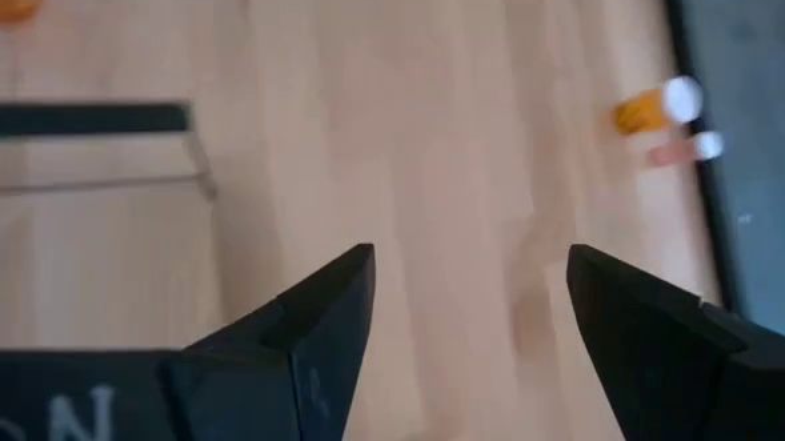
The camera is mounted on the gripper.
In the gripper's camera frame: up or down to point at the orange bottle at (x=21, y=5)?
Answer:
Up
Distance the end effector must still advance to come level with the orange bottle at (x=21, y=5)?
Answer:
~196 mm
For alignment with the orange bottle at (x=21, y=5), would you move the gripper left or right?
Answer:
Left
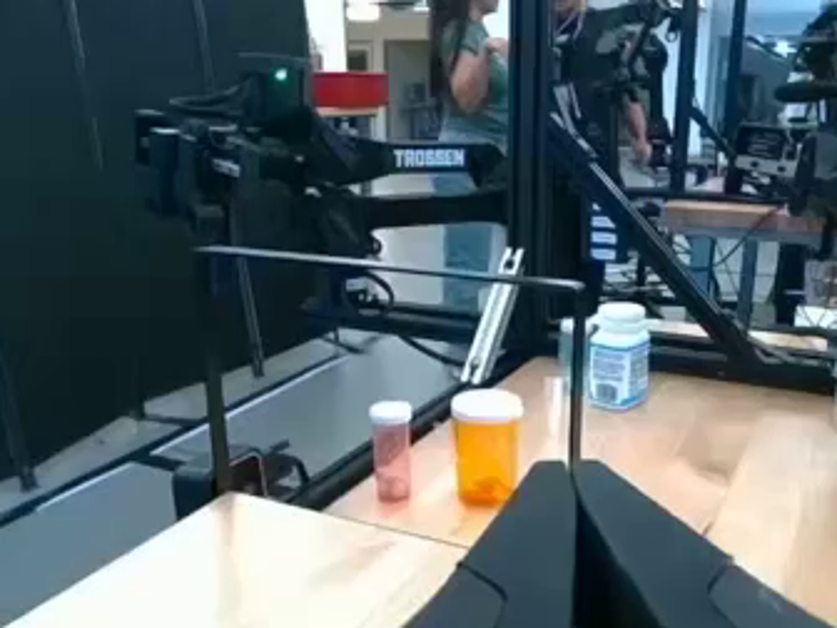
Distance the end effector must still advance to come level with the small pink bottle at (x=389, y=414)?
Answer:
~384 mm
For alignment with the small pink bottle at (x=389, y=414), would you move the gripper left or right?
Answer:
Left
